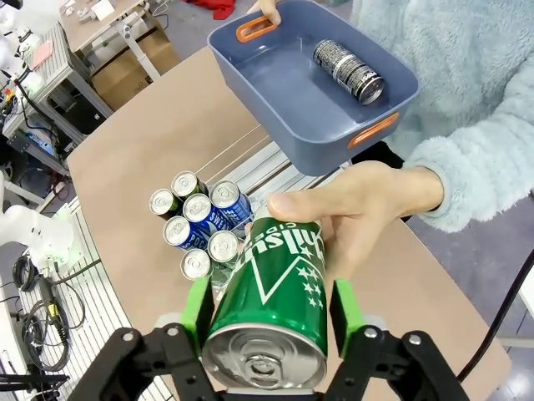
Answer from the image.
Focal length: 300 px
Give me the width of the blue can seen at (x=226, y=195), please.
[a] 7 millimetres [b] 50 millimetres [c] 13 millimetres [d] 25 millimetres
b

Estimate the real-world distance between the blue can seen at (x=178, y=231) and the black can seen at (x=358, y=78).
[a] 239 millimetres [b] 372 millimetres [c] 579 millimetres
b

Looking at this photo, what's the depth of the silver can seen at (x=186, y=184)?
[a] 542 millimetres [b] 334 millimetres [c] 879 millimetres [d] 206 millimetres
a

